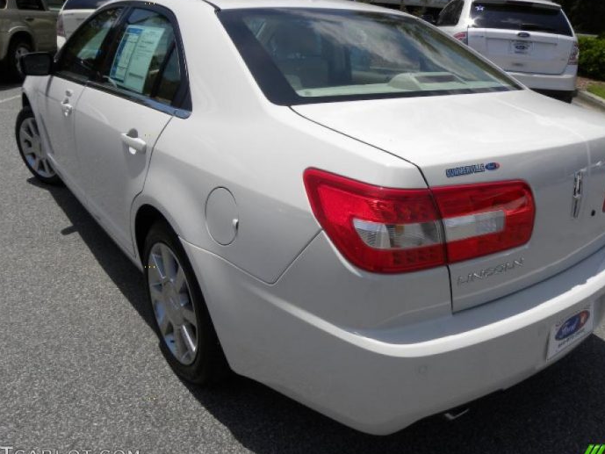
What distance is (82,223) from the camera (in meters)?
4.45

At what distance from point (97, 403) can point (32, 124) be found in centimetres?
303

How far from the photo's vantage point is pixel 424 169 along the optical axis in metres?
1.71

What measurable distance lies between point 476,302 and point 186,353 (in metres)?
1.31

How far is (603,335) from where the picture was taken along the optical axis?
10.1 feet

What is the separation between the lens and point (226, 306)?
2.10m

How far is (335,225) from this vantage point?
173cm

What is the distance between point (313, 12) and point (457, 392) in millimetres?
1883

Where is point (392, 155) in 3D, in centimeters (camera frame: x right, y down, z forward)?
(27, -21, 175)

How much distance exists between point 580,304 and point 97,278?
107 inches

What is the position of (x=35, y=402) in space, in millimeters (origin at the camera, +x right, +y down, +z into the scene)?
(-1112, 732, 2533)

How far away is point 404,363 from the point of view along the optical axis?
1.71m

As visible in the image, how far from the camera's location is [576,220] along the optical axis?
6.81ft

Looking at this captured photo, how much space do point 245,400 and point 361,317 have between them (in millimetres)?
1063

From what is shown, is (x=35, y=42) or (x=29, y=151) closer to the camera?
(x=29, y=151)

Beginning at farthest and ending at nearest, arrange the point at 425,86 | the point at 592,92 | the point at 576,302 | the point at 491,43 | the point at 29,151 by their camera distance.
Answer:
the point at 592,92, the point at 491,43, the point at 29,151, the point at 425,86, the point at 576,302

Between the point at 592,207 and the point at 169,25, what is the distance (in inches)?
77.6

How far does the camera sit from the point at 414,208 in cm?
170

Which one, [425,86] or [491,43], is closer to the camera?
[425,86]

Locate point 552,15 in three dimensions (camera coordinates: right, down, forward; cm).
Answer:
(353, -298, 830)

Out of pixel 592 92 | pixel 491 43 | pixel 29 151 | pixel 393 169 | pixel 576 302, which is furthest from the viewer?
pixel 592 92

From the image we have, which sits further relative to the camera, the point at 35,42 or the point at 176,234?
the point at 35,42

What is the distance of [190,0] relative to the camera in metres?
2.79
